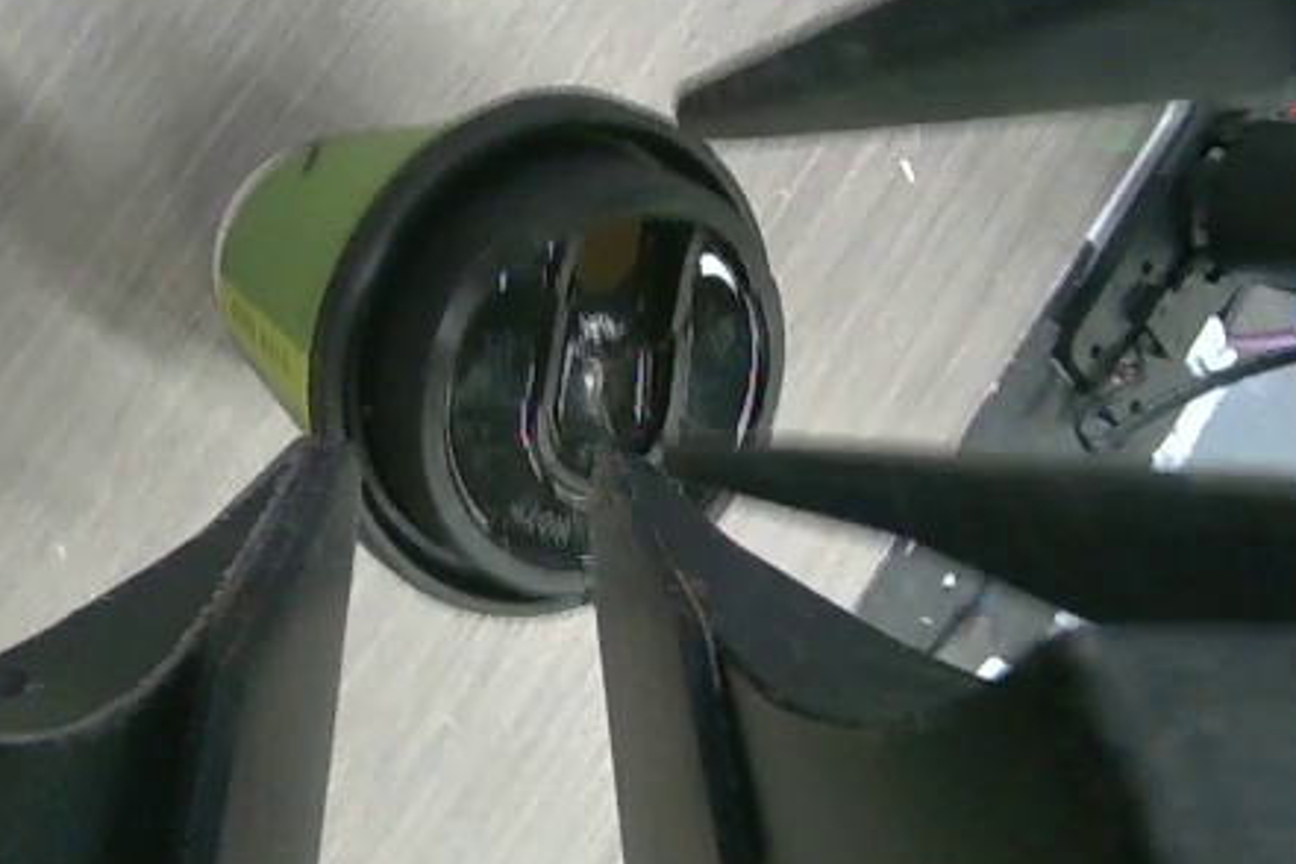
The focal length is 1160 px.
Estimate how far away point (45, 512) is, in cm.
26.5
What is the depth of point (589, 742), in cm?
36.2
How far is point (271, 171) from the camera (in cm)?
25.8
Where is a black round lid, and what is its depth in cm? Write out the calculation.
Pixel: (586, 304)
Endpoints: (404, 511), (723, 198)
Apparent size = √((723 − 404)² + (511 − 198)²) = 447 px
Actual size ≈ 7.0 cm
Depth = focal length × actual size ÷ apparent size = 1160 × 7.0 ÷ 447 = 18.2 cm
